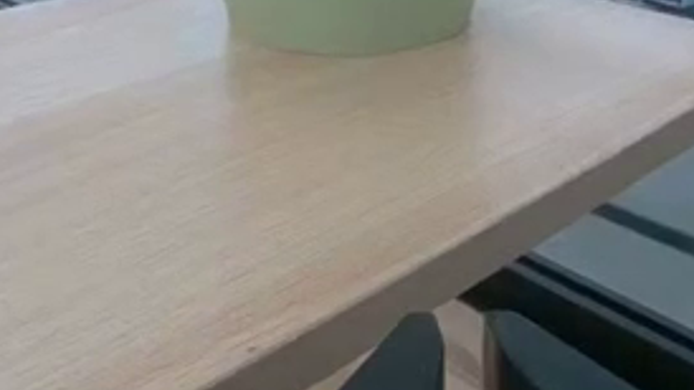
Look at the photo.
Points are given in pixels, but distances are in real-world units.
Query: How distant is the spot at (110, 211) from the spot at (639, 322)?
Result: 24.4 cm
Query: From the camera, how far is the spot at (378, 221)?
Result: 15.0 cm
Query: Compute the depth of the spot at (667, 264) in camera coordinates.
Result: 177.7 cm
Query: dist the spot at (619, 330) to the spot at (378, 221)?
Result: 21.2 cm
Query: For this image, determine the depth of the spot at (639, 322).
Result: 33.1 cm
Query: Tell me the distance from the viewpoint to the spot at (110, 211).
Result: 15.6 cm
